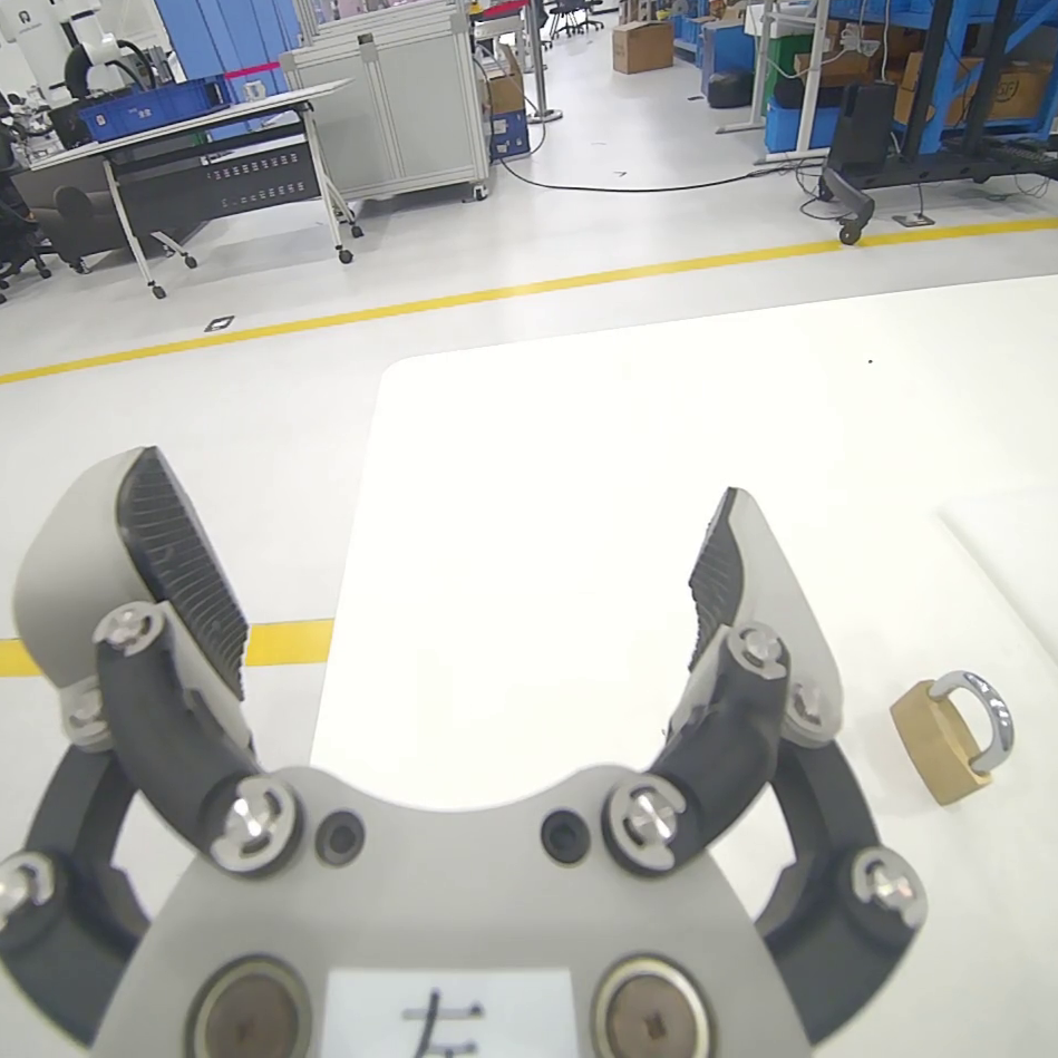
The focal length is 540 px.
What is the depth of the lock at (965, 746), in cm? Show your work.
Actual size ≈ 4.5 cm
Edge pixels: (931, 681), (986, 784)
Size in the image = √((986 - 931)² + (784 - 681)²) = 117 px
Distance from the camera = focal length × actual size / size in the image = 540 × 4.5 / 117 = 20.8 cm
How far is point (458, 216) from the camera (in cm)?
278.4
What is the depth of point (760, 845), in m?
0.22
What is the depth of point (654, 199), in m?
2.52
